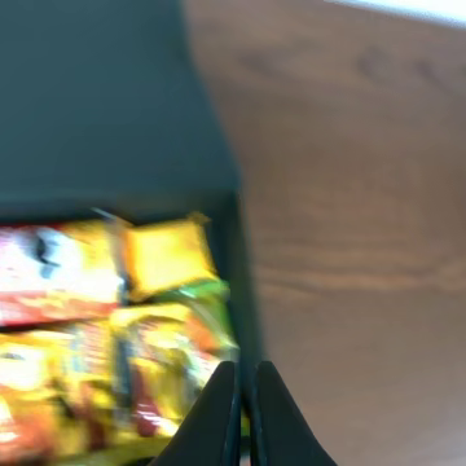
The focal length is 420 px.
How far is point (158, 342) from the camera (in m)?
0.304
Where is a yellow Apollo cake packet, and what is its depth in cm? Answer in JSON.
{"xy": [167, 247], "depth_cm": 33.0}
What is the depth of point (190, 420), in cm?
6.7
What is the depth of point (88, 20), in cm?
38.8
